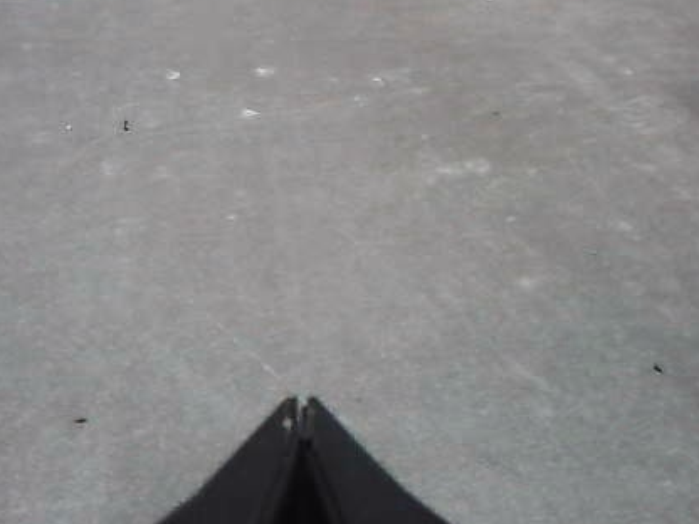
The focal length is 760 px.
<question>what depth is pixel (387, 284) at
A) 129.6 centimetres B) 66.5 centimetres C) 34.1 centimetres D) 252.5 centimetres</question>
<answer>C) 34.1 centimetres</answer>
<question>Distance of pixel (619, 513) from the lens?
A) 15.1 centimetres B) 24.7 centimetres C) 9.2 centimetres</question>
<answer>B) 24.7 centimetres</answer>
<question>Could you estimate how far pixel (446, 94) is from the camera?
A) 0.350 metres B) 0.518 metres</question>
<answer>B) 0.518 metres</answer>
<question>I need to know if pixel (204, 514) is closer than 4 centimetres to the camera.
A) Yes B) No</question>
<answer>B) No</answer>
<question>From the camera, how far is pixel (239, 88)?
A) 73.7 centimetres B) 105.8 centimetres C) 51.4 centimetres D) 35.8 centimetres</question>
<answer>C) 51.4 centimetres</answer>
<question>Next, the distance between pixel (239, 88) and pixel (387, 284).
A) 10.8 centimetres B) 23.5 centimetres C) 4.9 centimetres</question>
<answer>B) 23.5 centimetres</answer>
